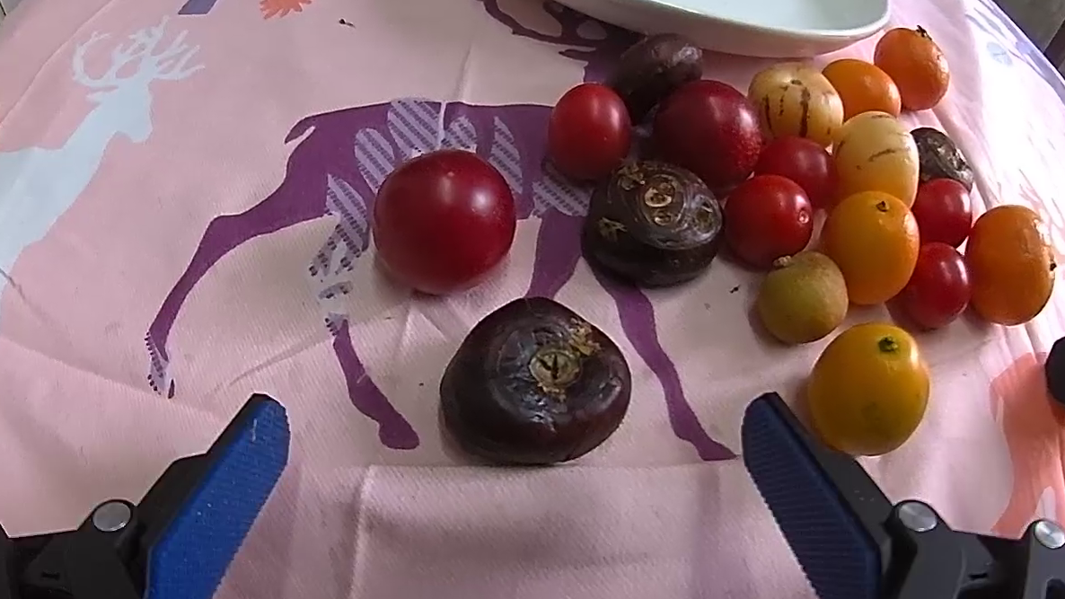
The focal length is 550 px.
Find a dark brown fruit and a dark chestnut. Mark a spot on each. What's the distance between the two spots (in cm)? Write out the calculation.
Dark brown fruit: pixel (533, 386), depth ≈ 12.8 cm
Dark chestnut: pixel (664, 62), depth ≈ 17.7 cm
Difference in the image plane ≈ 10.7 cm
Depth difference = 17.7 - 12.8 = 4.9 cm
Distance = sqrt(difference in the image plane^2 + depth difference^2) = sqrt(10.7^2 + 4.9^2) = 11.8 cm
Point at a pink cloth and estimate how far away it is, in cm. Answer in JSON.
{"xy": [145, 252], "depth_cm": 16.6}
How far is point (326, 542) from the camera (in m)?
0.119
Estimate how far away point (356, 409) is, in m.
0.141
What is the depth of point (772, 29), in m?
0.194
